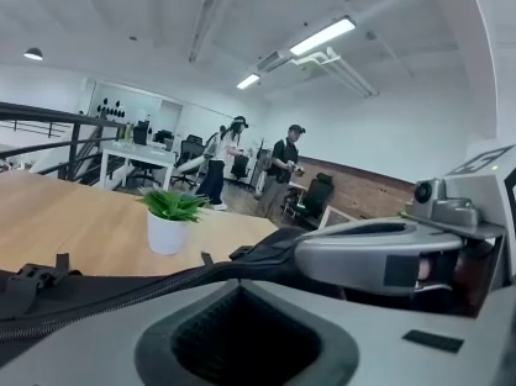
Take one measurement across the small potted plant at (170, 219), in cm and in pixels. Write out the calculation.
Physical size ≈ 14.9 cm
Edges: (166, 255), (174, 191)
Apparent size = √((174 − 166)² + (255 − 191)²) = 64 px
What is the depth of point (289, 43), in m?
2.809
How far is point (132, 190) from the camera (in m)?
2.675
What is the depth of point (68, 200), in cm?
46.8
